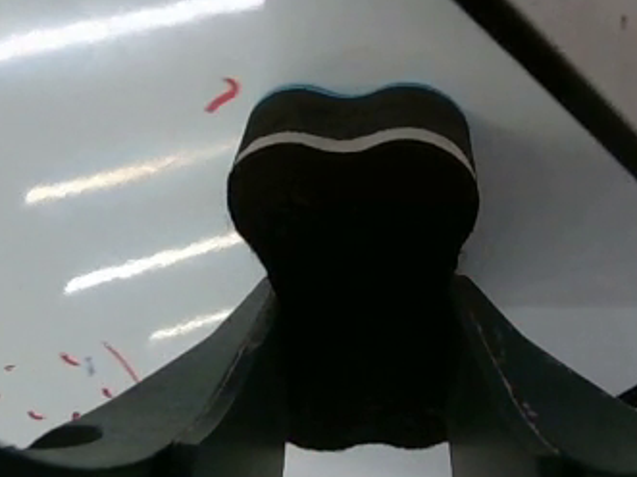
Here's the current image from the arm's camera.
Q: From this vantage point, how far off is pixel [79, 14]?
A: 13.1 centimeters
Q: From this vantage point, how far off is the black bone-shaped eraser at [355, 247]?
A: 12.6 centimeters
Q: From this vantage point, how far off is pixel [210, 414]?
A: 8.3 centimeters
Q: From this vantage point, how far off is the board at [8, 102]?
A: 14.3 centimeters
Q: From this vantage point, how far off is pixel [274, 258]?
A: 12.8 centimeters
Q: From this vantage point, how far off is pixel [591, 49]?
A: 17.7 centimeters
